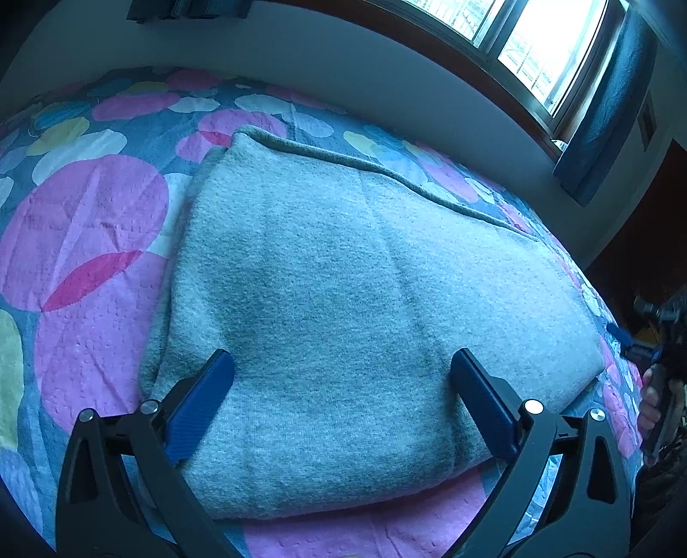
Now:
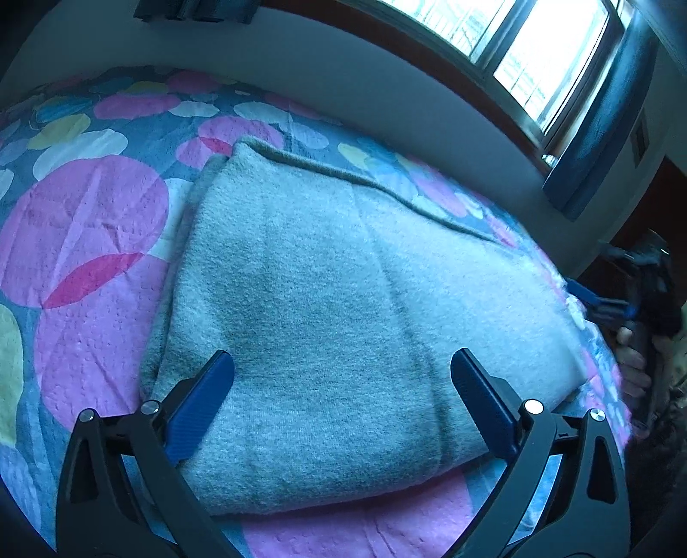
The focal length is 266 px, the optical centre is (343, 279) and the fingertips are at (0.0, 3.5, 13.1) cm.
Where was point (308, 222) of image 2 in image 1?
[312, 210]
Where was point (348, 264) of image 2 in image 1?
[354, 252]
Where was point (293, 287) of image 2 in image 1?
[294, 280]
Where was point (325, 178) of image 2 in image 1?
[329, 165]
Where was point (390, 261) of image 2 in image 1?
[399, 248]
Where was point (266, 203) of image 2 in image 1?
[267, 193]
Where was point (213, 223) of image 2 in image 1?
[209, 218]
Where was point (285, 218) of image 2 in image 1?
[286, 207]
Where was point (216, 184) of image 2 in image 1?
[213, 176]
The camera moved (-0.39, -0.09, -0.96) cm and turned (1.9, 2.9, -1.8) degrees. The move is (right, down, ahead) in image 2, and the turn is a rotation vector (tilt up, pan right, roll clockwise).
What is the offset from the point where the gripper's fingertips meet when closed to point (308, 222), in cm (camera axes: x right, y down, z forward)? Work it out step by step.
Same point in image 1: (312, 210)
Lens distortion: small
With the camera's turn undone = (312, 210) rotated by (-1.9, -2.9, 1.8) degrees = (301, 218)
Disparity in x = 301 - 308 = -7 px, too small to triangulate
Estimated depth ≈ 18.5 cm
Right of the camera = (x - centre x) × depth / focal length = (308 - 343) × 18.5 / 266 = -2.4 cm
Down from the camera = (y - centre y) × depth / focal length = (222 - 279) × 18.5 / 266 = -4.0 cm
Offset = (right, down, depth) - fingertips = (-2.4, -4.0, 18.5) - (0.0, 3.5, 13.1) = (-2.4, -7.5, 5.4) cm
Would the fingertips close on that exact spot? no
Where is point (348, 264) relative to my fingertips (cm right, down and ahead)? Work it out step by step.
Same point in image 1: (354, 252)
Lens distortion: small
With the camera's turn undone = (354, 252) rotated by (-1.9, -2.9, 1.8) degrees = (341, 261)
Disparity in x = 341 - 348 = -7 px, too small to triangulate
Estimated depth ≈ 17.2 cm
Right of the camera = (x - centre x) × depth / focal length = (348 - 343) × 17.2 / 266 = 0.3 cm
Down from the camera = (y - centre y) × depth / focal length = (264 - 279) × 17.2 / 266 = -1.0 cm
Offset = (right, down, depth) - fingertips = (0.3, -1.0, 17.2) - (0.0, 3.5, 13.1) = (0.3, -4.5, 4.1) cm
Would the fingertips close on that exact spot? no
